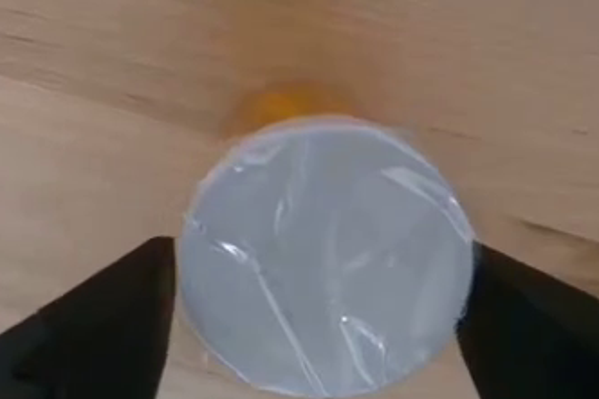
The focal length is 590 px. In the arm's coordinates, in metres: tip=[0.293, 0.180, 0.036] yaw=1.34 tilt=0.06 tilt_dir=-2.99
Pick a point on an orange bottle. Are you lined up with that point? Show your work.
Orange bottle: pixel (323, 277)
Spot straight below the gripper: (315, 256)
Gap right in the image ≈ 0.000 m
Gap up in the image ≈ 0.007 m, ignoring height (the point only appears below the landing spot because of the viewpoint)
Image right, in the arm's axes = (cos(yaw), sin(yaw)) = (cos(1.34), sin(1.34)) = (0.229, 0.973)
Image up, in the arm's axes = (-sin(yaw), cos(yaw)) = (-0.973, 0.229)
Move = gap right × image right + gap up × image up = 0.000 × (0.229, 0.973) + 0.007 × (-0.973, 0.229) = (-0.007, 0.002) m
Goal = tip + move = (0.293, 0.180) + (-0.007, 0.002) = (0.286, 0.182) m
Distance to move = √((-0.007)² + 0.002²) = 0.007 m
Lined up (within 0.02 m)? 0.007 < 0.02, so yes
